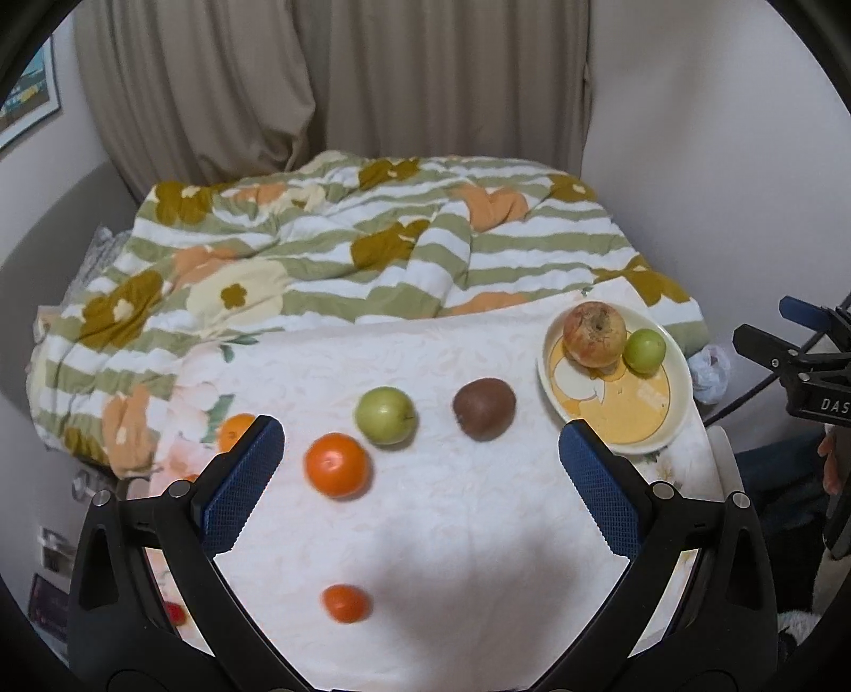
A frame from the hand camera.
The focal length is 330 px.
Would you need to subtract from the red-yellow apple located at (594, 334)'s x-coordinate to reach the centre's x?
Answer:
yes
If image x increased to the left instead, would the x of the brown kiwi minus the x of the small green fruit located at (645, 349) be negative or positive?
Answer:
positive
If a scanner read the photo column by column starting from the left, which would it reach first: the brown kiwi or the small green fruit located at (645, 349)?
Answer:
the brown kiwi
Trimming the picture from its right side, which would disappear sooner: the red-yellow apple located at (594, 334) or the green apple located at (384, 415)?
Answer:
the red-yellow apple
